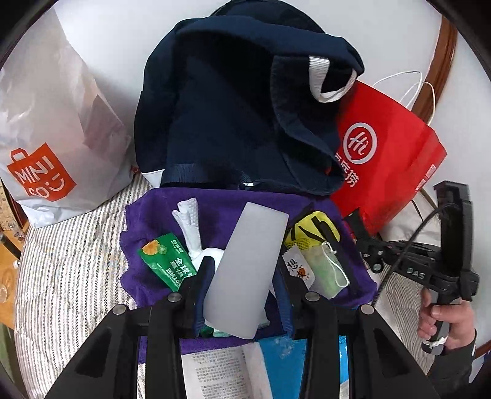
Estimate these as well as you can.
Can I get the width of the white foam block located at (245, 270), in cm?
About 3.2 cm.
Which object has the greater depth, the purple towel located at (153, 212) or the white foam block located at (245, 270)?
The more distant is the purple towel.
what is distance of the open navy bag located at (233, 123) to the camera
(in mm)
That's 294 mm.
